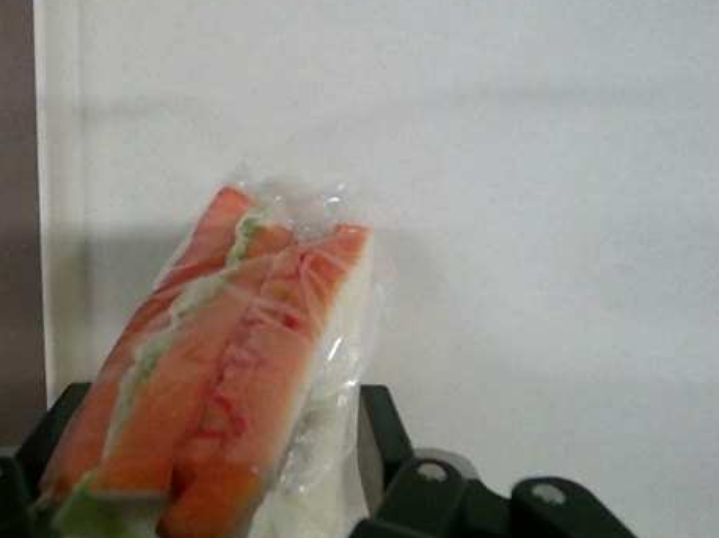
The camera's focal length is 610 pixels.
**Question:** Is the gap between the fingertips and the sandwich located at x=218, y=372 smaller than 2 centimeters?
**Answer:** no

